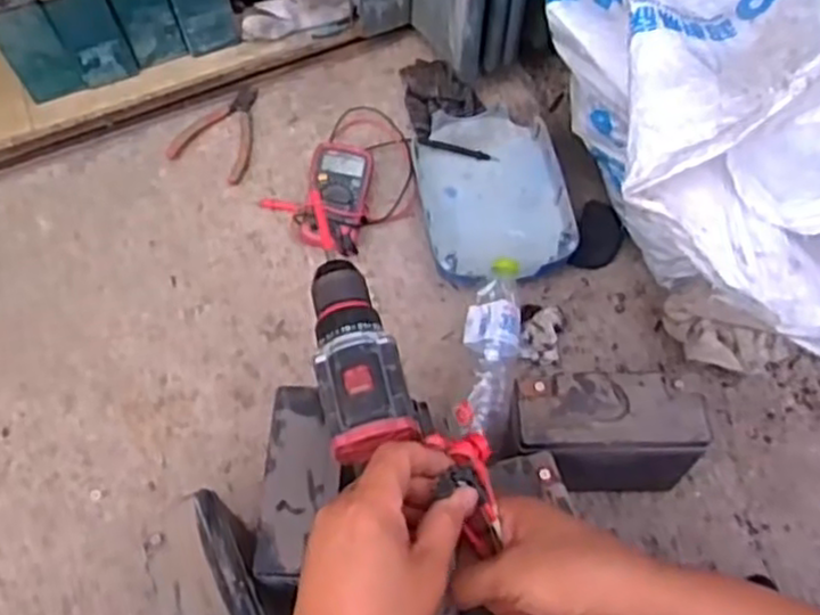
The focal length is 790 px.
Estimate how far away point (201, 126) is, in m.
1.059
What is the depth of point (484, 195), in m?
0.984
